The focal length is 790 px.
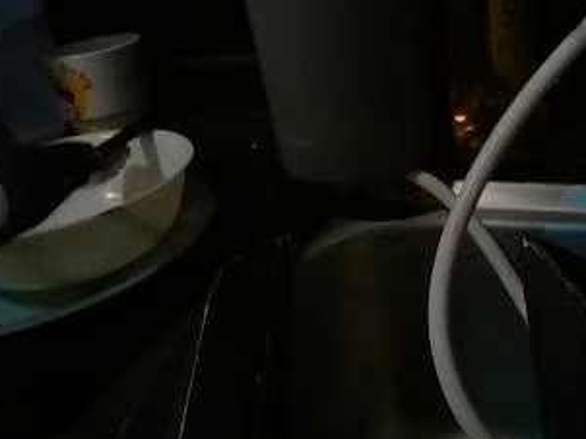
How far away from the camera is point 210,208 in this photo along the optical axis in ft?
1.539

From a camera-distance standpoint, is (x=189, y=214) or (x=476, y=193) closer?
(x=476, y=193)

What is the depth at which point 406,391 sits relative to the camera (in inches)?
21.66

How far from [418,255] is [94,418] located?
23.3 cm

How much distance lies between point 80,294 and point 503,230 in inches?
10.22

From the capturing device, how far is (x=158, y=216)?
1.407 feet

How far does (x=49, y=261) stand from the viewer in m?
0.409

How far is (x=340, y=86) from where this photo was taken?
1.596 feet

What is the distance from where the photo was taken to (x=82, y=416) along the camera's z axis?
37.3cm

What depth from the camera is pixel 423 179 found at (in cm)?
51.7

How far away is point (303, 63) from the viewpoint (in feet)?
1.595

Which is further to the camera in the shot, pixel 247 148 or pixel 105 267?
pixel 247 148

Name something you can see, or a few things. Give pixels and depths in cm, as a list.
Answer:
- hose (472, 181): 40.0 cm

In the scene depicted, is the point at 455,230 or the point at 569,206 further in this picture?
the point at 569,206

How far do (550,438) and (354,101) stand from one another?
0.409 metres

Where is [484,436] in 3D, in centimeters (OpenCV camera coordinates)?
(9.4, 10.5, 39.0)

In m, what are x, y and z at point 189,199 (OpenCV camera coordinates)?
(-0.062, -0.013, 0.482)

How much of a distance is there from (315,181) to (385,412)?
0.546 feet
